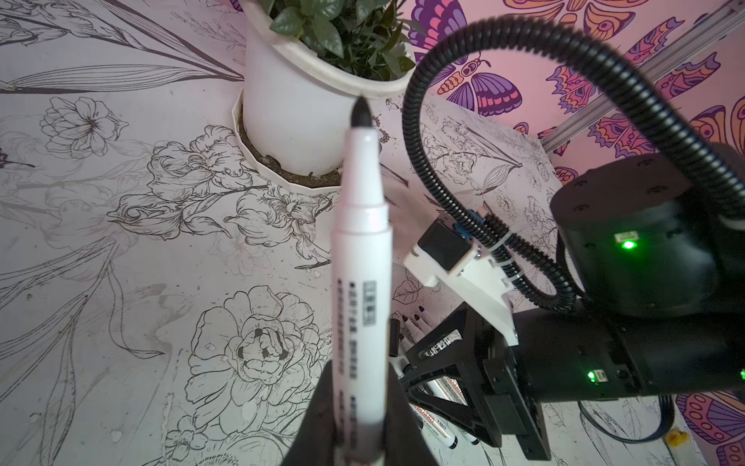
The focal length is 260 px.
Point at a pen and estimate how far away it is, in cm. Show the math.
Position in the image: (363, 233)
Endpoints: (332, 280), (390, 280)
Apparent size = 390 - 332 = 58 px
Physical size: about 1.3 cm
Distance = focal length * physical size / apparent size = 260 * 1.3 / 58 = 5.8 cm
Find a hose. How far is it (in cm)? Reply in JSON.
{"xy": [518, 33], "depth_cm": 9.7}
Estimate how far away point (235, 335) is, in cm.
22.0
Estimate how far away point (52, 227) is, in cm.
19.6
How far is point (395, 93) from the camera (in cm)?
22.5
